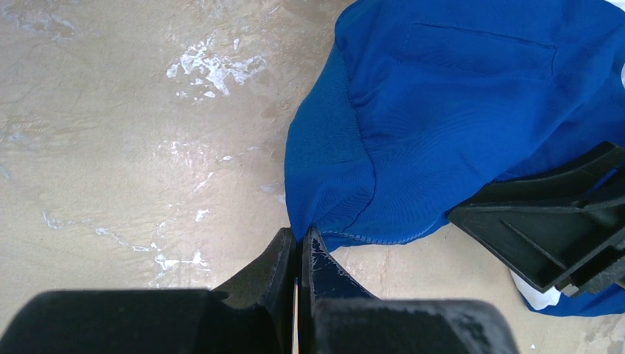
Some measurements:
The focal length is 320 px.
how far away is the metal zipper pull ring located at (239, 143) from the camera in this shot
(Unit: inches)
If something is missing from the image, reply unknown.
unknown
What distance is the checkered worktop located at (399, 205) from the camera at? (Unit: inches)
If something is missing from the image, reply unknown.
unknown
Point to the scuffed beige worktop, then give the depth in inches. If something is missing from the image, reply unknown.
(110, 147), 9.6 inches
Between the surface at (458, 150) and the surface at (90, 70), how far is it? (Unit: inches)
10.9 inches
